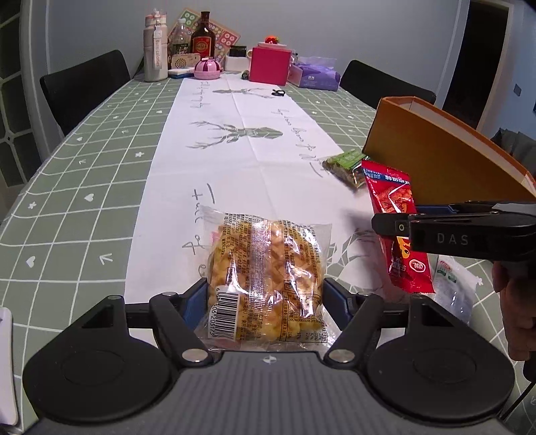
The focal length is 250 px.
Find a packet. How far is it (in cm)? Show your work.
Location: (267, 268)
Edge pixels: (208, 277), (323, 277)
Size in pixels = 323 - 208 = 115 px
Actual size ≈ 6.7 cm
Distance = focal length × actual size / size in pixels = 250 × 6.7 / 115 = 14.6 cm
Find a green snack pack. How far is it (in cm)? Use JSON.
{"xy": [345, 165], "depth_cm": 31.4}
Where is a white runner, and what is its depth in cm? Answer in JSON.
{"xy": [237, 148], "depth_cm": 35.0}
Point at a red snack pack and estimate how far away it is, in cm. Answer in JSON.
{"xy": [389, 189], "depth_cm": 22.6}
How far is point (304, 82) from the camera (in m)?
0.709
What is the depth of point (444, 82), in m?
1.058
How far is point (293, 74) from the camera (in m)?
0.725
